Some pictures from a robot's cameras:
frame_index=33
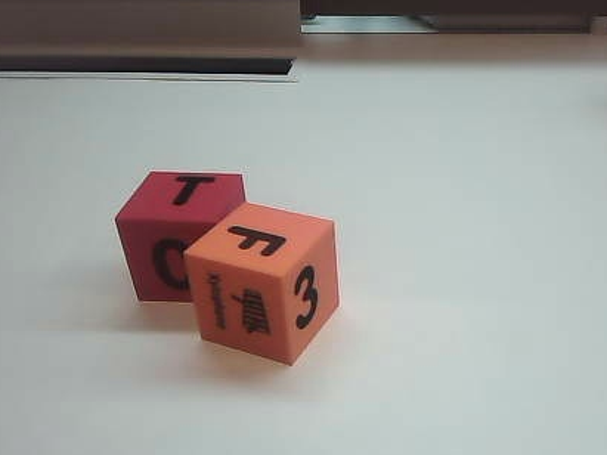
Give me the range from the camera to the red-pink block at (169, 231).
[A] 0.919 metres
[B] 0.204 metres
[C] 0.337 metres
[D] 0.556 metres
C
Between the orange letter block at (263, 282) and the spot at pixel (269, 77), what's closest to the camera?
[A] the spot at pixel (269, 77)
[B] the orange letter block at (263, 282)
B
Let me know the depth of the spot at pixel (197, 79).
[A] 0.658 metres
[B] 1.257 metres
A
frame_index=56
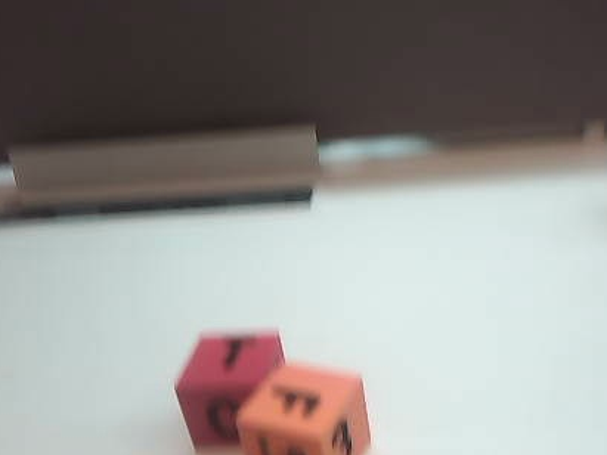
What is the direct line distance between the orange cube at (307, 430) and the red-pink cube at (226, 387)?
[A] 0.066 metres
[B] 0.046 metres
A
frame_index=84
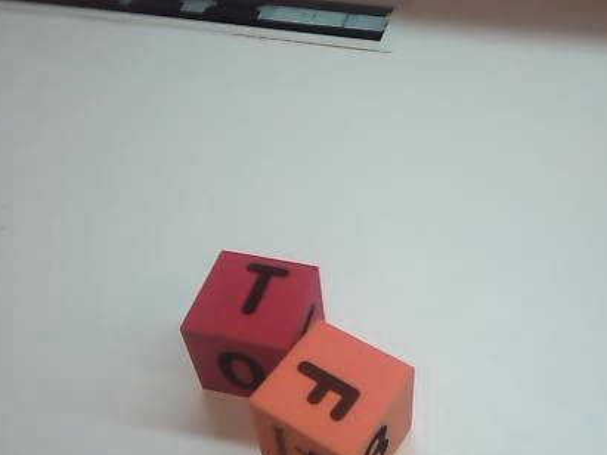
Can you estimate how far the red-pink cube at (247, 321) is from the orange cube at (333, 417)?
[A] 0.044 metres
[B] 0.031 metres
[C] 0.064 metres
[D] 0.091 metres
C
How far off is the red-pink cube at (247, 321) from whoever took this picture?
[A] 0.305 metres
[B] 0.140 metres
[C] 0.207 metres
A
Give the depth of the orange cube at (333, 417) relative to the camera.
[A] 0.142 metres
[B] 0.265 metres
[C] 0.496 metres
B
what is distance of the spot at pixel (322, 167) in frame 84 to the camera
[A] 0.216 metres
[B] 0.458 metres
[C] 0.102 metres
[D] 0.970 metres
B
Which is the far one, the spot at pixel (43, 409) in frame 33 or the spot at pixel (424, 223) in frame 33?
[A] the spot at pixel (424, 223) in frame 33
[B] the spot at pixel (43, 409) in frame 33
A
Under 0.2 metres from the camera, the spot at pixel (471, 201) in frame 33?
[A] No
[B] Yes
A
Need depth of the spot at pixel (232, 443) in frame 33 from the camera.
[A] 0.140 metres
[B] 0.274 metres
B
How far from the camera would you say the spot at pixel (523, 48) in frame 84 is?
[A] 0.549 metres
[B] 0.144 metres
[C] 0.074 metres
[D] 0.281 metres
A
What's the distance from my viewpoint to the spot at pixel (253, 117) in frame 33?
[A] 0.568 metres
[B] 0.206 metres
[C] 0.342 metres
A
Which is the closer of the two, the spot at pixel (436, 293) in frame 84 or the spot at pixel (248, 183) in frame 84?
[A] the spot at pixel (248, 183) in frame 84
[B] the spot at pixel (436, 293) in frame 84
B
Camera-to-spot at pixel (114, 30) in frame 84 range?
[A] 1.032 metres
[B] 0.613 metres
B
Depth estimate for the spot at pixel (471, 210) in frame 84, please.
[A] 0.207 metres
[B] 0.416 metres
B
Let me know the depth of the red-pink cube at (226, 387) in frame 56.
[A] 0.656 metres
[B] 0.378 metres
B
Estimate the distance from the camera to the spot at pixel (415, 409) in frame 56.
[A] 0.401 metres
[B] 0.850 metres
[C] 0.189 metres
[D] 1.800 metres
A
